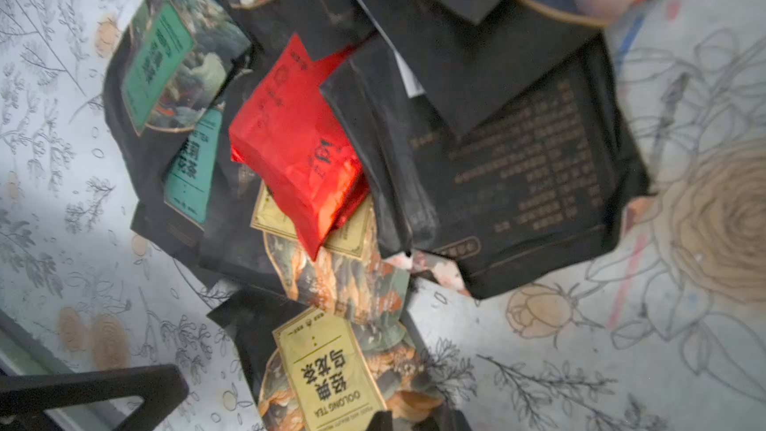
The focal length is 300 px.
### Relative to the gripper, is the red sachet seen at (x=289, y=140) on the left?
Yes

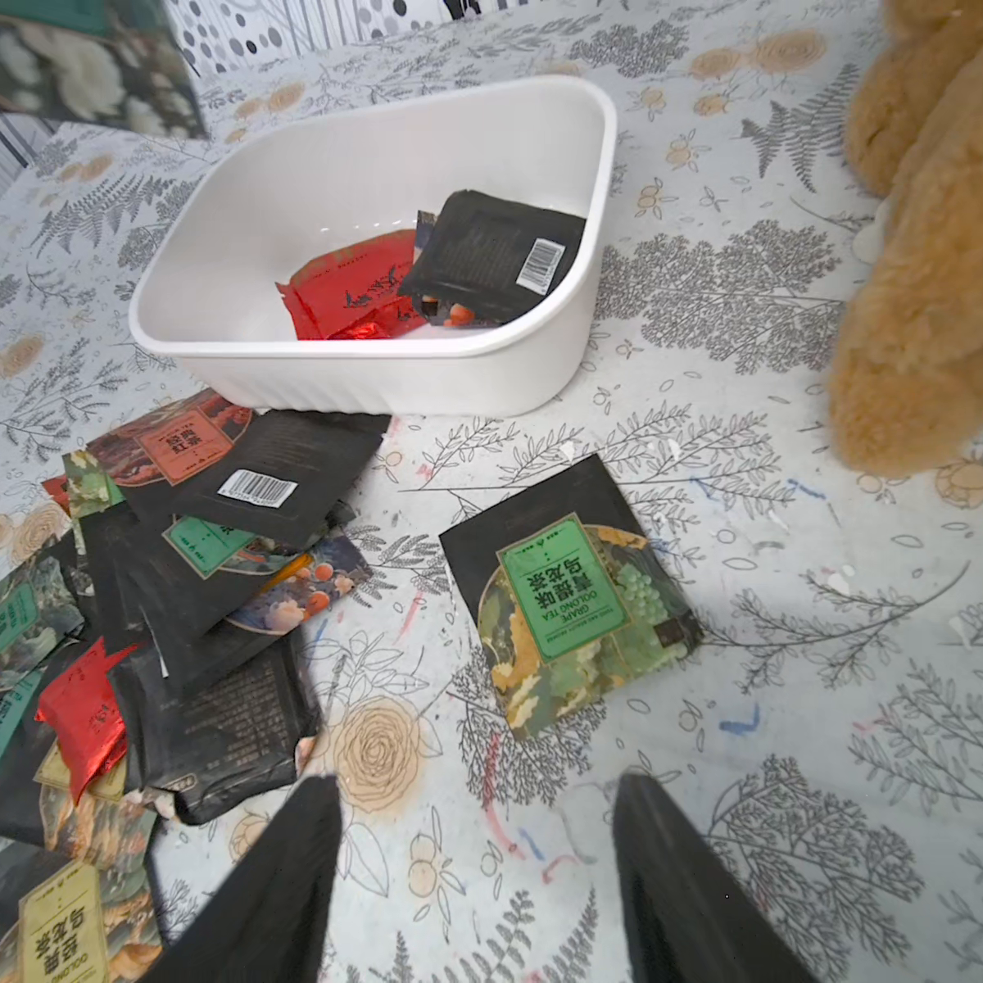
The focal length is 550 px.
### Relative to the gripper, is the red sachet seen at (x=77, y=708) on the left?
Yes

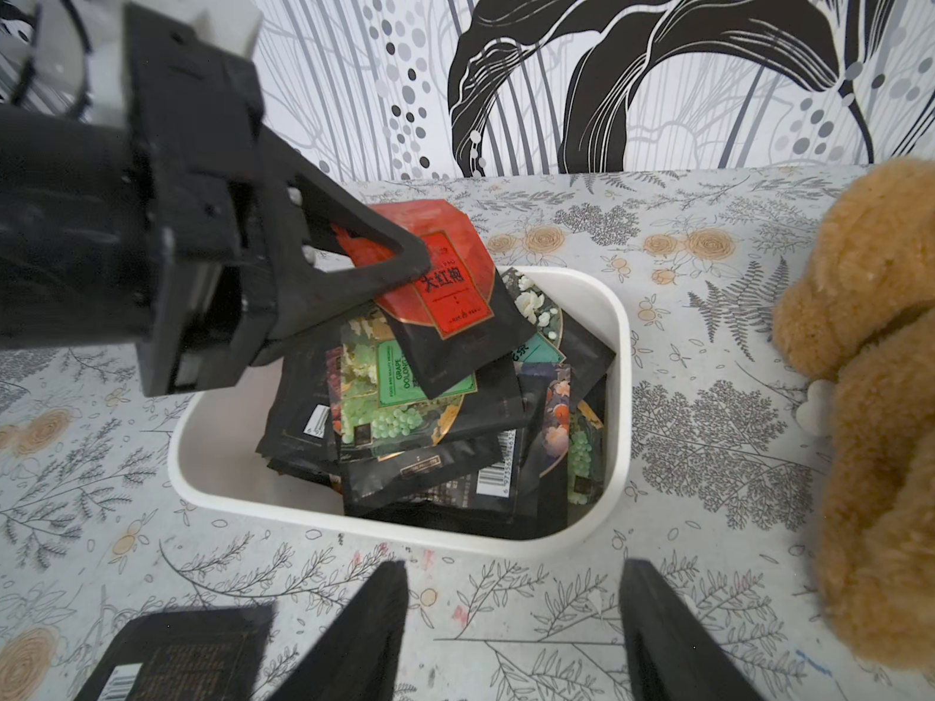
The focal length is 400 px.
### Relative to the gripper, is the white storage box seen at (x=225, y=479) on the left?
Yes

